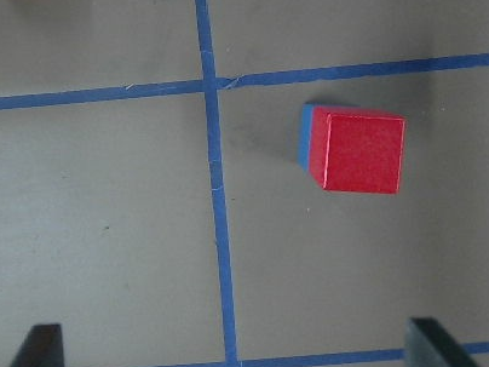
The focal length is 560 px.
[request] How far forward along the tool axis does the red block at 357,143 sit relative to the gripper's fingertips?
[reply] ~7.6 in.
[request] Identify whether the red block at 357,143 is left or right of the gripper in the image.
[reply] Right.
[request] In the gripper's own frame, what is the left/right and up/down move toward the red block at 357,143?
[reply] Right by 3.6 in, up by 1.1 in.
